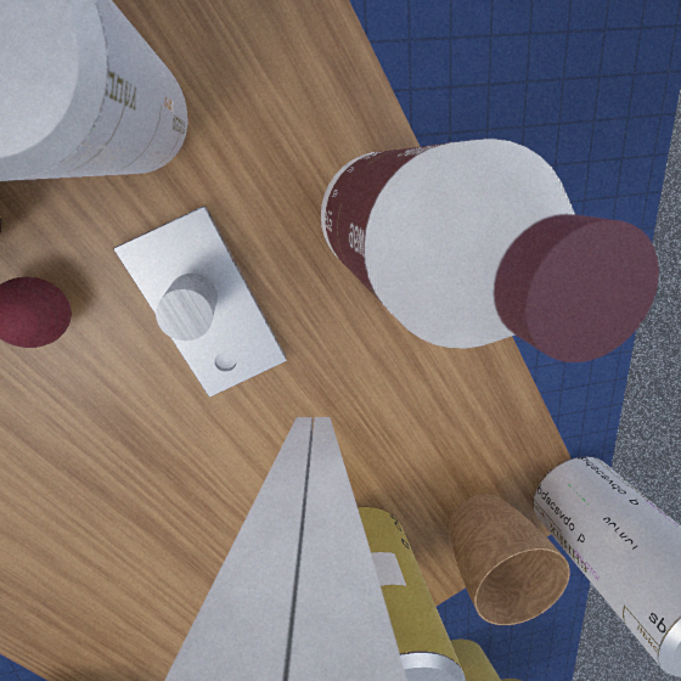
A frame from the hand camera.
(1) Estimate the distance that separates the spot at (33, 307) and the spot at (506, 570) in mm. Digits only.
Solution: 345
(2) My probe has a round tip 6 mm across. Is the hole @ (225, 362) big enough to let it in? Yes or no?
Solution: yes
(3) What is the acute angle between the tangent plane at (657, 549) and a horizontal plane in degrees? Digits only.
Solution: 90
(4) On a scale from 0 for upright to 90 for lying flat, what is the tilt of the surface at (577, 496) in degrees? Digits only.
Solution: 0
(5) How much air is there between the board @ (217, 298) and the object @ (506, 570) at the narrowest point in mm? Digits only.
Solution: 175
